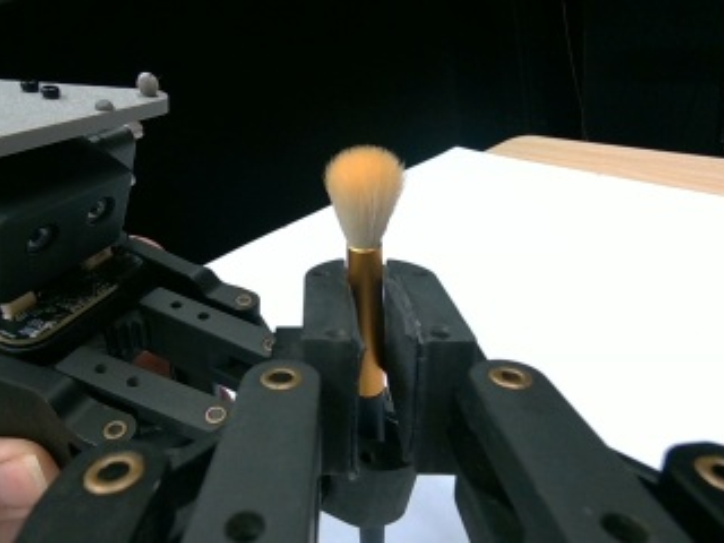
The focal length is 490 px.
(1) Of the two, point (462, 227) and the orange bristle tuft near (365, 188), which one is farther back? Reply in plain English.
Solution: Point (462, 227).
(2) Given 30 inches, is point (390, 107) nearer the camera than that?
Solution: no
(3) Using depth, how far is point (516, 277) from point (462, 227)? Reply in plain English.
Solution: I get 4 inches.
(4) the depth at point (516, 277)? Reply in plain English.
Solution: About 14 inches.
